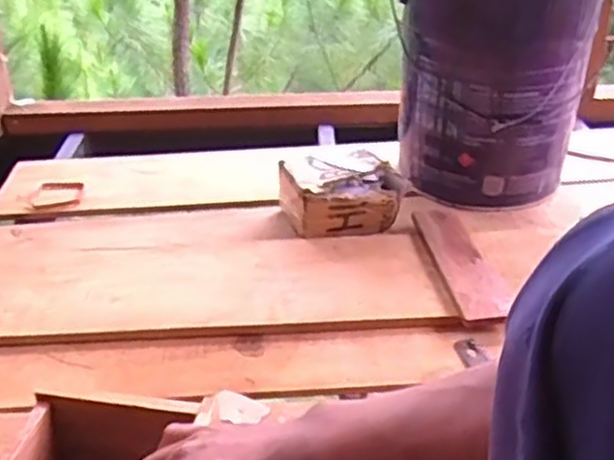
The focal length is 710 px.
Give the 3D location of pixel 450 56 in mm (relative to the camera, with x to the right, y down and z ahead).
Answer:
(202, -245, 1011)

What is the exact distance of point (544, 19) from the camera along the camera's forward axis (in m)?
0.996

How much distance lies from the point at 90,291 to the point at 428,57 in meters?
0.564

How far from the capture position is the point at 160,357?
0.835 metres

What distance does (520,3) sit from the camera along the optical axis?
959 mm

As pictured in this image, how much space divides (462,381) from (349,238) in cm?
58.9

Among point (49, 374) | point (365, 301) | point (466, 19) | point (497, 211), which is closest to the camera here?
point (49, 374)

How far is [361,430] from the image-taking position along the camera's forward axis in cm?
44.2

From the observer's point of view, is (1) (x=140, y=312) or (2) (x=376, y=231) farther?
(2) (x=376, y=231)

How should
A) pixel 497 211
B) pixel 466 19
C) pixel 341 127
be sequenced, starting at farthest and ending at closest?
1. pixel 341 127
2. pixel 497 211
3. pixel 466 19

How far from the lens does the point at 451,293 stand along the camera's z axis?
2.946 ft

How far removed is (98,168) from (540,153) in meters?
0.710

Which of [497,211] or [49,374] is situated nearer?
[49,374]

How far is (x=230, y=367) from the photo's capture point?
824mm

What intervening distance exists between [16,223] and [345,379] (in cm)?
57.3

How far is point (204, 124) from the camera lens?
53.35 inches

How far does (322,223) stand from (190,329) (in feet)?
0.841

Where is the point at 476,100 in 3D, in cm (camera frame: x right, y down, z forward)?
(23.9, -18.2, 101.1)

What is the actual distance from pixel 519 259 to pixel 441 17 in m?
0.355

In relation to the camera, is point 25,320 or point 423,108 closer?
point 25,320

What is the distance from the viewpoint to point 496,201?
3.625ft

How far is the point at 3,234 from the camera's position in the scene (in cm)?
104.4

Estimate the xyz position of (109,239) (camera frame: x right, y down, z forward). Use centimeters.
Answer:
(-28.4, 1.3, 102.8)
